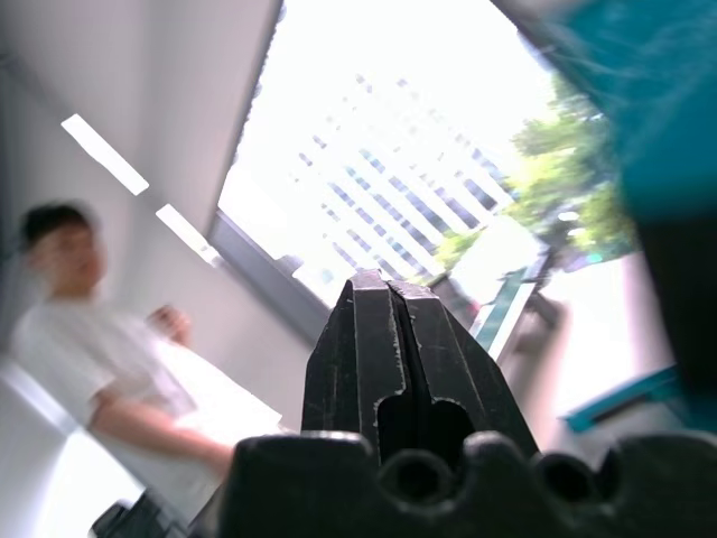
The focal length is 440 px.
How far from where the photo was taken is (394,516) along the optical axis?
0.050 m

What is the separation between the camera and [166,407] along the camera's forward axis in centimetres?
92.6

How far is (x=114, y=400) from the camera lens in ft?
2.907

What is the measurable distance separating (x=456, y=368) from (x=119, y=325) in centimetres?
105.7

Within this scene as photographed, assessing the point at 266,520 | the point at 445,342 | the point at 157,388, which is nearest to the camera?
the point at 266,520

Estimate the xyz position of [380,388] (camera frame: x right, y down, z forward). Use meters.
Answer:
(0.004, 0.017, 0.063)

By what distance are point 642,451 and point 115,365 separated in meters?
1.039

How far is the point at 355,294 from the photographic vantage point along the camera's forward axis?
80mm

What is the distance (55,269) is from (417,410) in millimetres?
1139

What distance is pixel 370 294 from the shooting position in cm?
8.0

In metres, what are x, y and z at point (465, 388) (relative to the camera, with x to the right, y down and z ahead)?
(0.016, 0.018, 0.065)

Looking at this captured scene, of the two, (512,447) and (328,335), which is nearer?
(512,447)

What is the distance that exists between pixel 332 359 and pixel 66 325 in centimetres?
105.3

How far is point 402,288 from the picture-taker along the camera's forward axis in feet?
0.287

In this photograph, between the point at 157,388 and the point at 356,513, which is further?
the point at 157,388

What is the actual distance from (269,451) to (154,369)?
3.322 feet

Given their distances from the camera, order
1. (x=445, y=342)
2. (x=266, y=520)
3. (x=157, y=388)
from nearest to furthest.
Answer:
(x=266, y=520), (x=445, y=342), (x=157, y=388)

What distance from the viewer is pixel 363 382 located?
64 mm

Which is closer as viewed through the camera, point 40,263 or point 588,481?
point 588,481

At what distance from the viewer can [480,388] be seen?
6.6 cm

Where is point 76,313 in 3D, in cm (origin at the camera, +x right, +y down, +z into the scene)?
(-59.9, 10.0, 94.9)

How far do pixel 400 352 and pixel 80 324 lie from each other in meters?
1.058

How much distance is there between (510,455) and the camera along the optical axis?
0.177 feet
